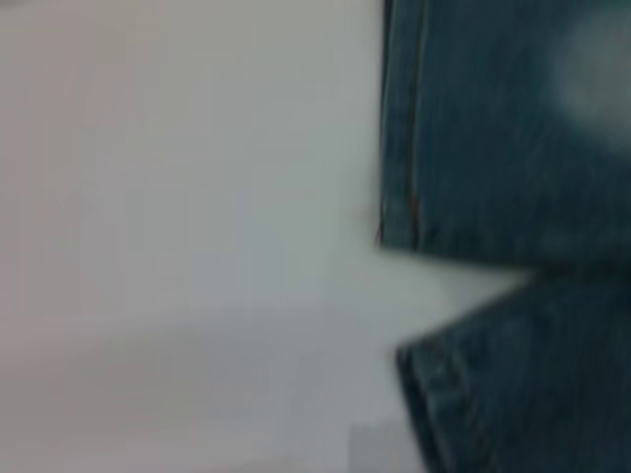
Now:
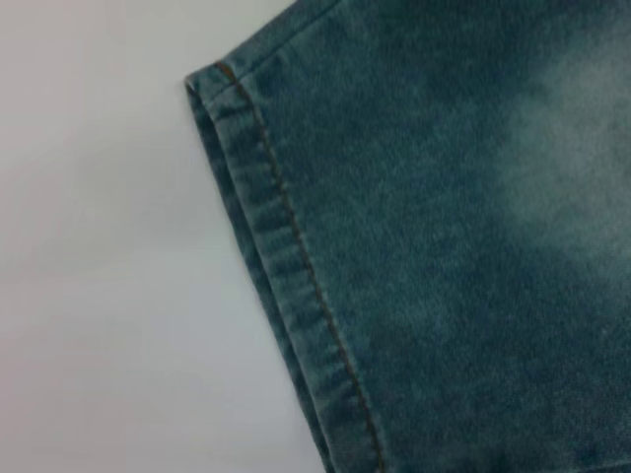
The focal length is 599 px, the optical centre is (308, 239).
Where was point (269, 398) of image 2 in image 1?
out of view
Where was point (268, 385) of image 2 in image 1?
out of view
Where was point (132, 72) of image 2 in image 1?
[343, 361]
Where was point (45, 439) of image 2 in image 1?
out of view
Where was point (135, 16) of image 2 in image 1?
[349, 313]
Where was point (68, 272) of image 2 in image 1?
out of view
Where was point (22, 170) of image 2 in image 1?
[227, 441]
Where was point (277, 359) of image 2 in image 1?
out of view
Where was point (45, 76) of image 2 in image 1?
[261, 355]
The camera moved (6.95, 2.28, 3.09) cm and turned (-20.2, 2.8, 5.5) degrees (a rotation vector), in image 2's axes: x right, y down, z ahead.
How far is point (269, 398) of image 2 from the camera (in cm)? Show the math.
Same point in image 1: out of view, so can't triangulate
Depth by eye ≈ 21.7 cm
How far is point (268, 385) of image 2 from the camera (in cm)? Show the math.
Same point in image 1: out of view, so can't triangulate
Depth by eye ≈ 21.7 cm
